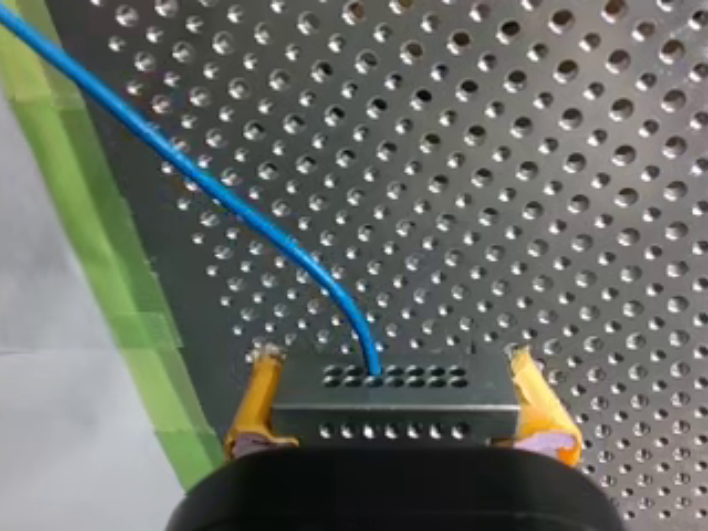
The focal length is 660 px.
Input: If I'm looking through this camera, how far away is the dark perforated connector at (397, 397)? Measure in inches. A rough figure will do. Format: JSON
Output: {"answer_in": 4}
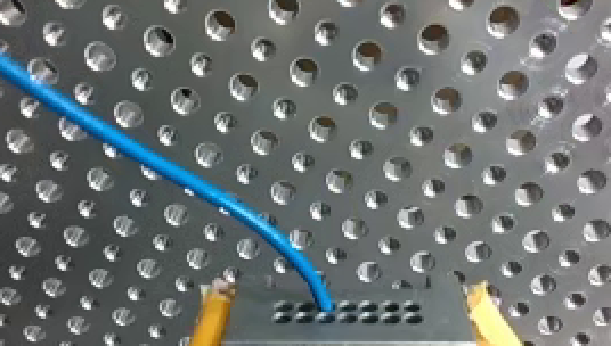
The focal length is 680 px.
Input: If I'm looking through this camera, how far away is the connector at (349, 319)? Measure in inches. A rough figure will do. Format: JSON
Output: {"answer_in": 4}
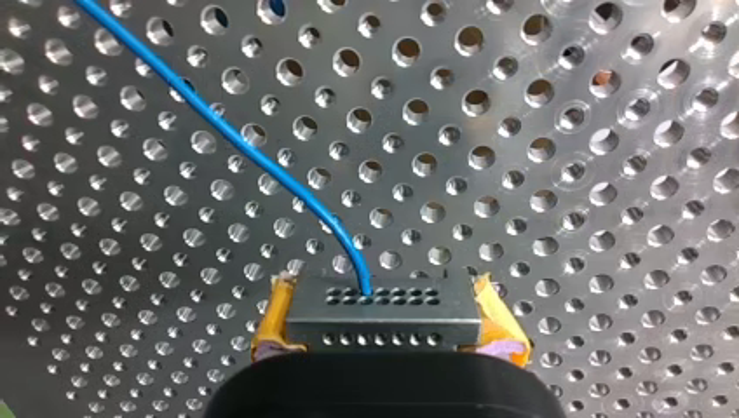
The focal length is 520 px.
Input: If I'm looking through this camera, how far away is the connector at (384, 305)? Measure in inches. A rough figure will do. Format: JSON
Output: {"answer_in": 5}
